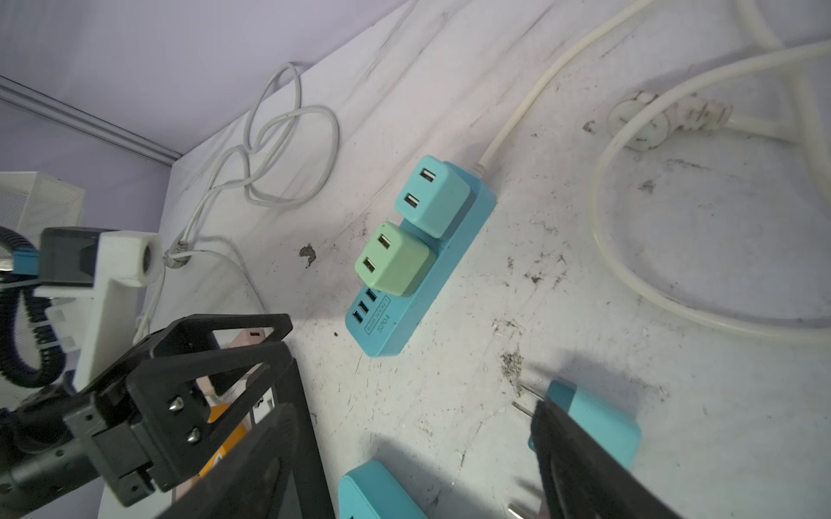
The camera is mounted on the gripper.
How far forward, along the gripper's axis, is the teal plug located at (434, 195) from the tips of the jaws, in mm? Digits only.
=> 114
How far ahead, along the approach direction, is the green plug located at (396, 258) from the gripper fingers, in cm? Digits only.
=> 10.6
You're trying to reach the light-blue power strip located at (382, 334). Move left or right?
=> left
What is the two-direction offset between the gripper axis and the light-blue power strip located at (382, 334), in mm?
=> left: 20, down: 74
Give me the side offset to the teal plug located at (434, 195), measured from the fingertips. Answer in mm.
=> right: 17
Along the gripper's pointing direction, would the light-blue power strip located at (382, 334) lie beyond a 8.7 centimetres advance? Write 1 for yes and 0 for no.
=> 1
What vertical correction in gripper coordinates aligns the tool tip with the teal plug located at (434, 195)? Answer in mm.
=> up: 35
